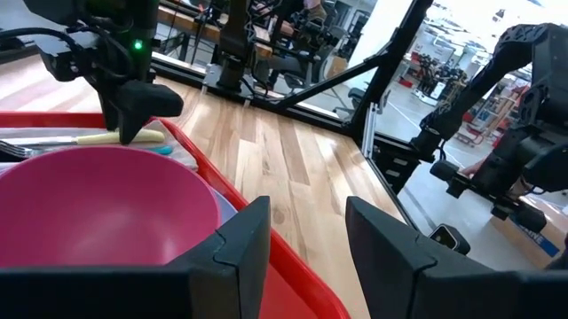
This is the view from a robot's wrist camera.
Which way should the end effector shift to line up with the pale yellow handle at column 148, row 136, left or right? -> left
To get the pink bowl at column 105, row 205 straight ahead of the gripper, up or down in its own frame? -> down
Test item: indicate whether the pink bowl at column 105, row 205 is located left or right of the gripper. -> left
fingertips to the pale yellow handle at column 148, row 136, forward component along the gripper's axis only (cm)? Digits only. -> 30.2
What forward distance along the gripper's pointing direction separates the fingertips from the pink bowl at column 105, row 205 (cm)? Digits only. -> 14.1
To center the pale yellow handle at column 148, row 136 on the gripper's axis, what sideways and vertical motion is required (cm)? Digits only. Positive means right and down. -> [-20.8, 4.9]
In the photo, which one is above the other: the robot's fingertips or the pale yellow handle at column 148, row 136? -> the pale yellow handle at column 148, row 136
